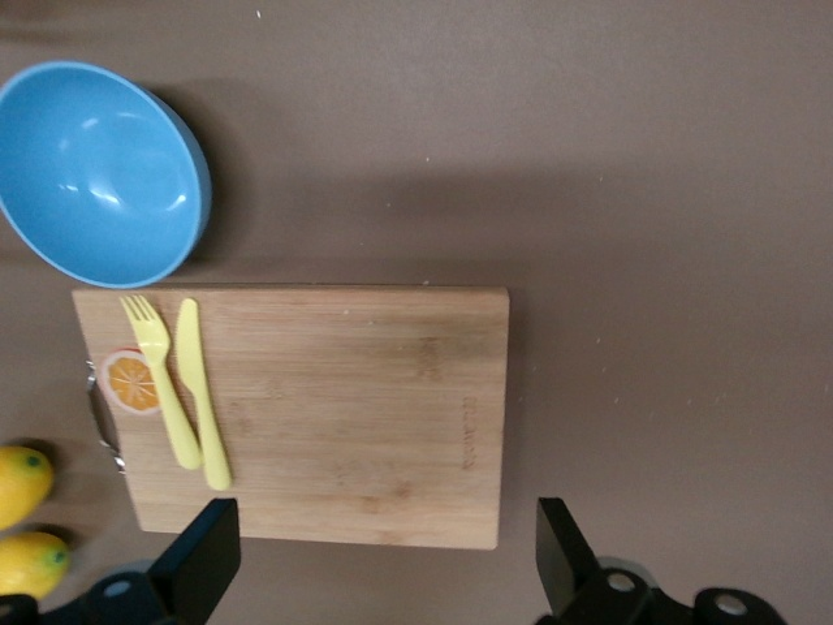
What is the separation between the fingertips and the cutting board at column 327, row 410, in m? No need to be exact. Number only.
0.24
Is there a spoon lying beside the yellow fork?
No, the utensil lying beside the yellow fork is a knife.
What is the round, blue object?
The round, blue object is a bowl.
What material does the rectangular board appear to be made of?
The rectangular board appears to be made of wood.
